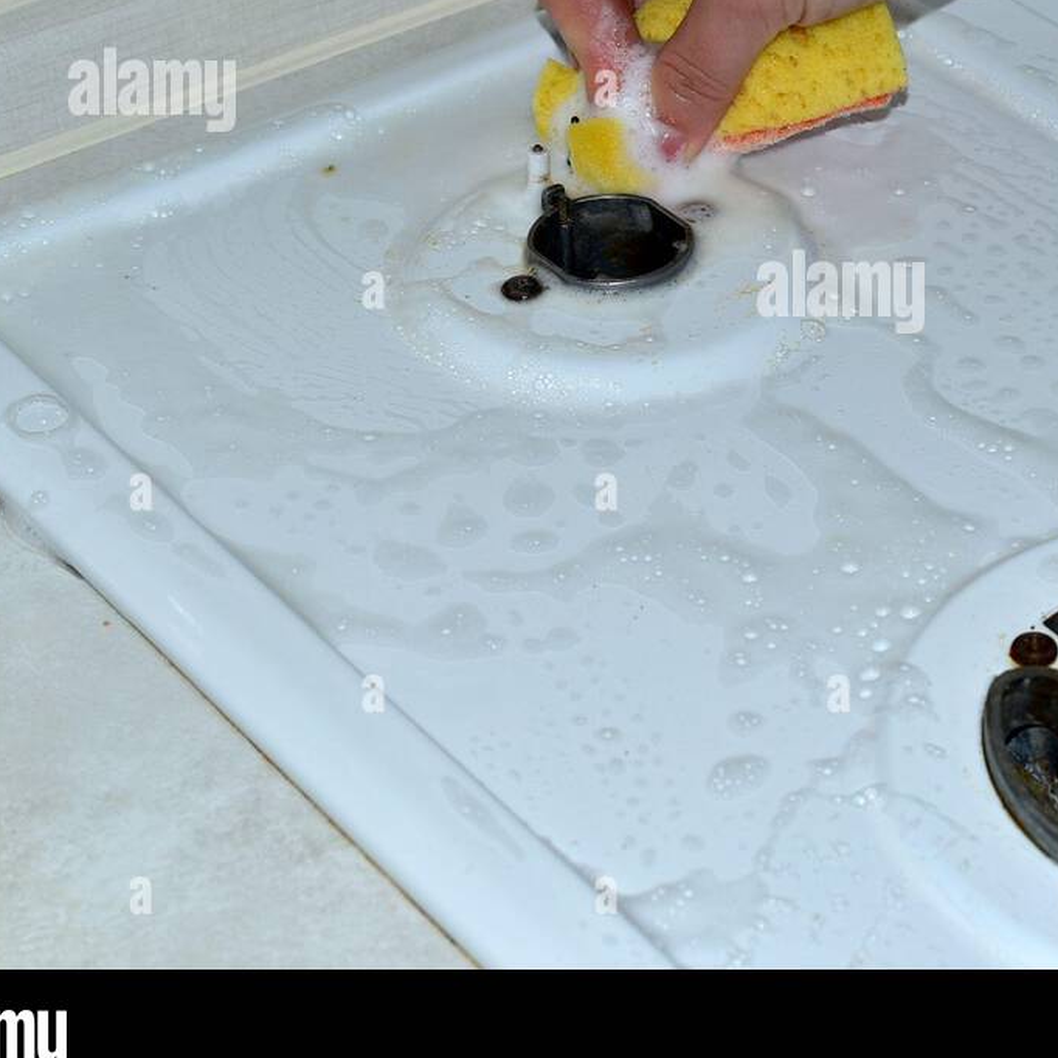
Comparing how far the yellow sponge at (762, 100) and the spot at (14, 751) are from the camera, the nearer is the spot at (14, 751).
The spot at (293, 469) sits 82.8 centimetres from the camera.
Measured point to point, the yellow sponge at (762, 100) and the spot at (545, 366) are 9.8 centimetres apart.
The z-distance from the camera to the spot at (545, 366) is 85.6 centimetres.
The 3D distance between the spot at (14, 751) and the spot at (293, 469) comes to 9.8 centimetres.
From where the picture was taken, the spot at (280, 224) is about 89.8 centimetres away.
